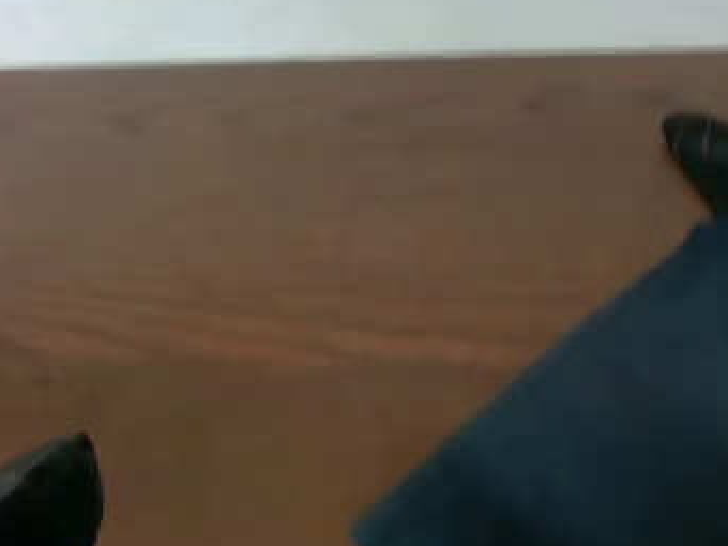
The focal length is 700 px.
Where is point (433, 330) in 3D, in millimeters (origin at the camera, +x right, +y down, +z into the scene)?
(37, 29, 358)

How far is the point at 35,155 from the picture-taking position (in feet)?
1.801

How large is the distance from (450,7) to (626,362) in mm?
349

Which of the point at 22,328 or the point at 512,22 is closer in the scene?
the point at 22,328

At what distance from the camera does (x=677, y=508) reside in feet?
0.869

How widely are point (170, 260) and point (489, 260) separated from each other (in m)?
0.190

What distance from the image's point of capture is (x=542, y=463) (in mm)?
290

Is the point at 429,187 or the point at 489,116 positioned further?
the point at 489,116

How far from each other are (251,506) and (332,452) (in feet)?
0.131

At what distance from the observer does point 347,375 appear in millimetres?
345

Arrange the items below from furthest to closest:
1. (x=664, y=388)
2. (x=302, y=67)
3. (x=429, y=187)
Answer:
(x=302, y=67) > (x=429, y=187) > (x=664, y=388)

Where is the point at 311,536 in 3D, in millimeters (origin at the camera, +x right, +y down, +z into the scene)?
(-20, 105, 287)

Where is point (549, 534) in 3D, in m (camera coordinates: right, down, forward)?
(0.073, 0.101, 0.269)

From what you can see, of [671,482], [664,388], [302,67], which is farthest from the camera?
[302,67]

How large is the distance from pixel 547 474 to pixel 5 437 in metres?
0.251

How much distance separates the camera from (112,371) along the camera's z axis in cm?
36.9

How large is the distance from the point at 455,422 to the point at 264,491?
0.087m

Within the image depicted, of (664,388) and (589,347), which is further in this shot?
(589,347)

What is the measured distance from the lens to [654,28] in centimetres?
52.3

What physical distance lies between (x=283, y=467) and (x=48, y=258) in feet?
0.752

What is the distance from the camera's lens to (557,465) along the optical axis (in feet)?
0.945

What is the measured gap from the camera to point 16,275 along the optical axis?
440mm

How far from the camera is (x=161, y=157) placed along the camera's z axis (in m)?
0.522
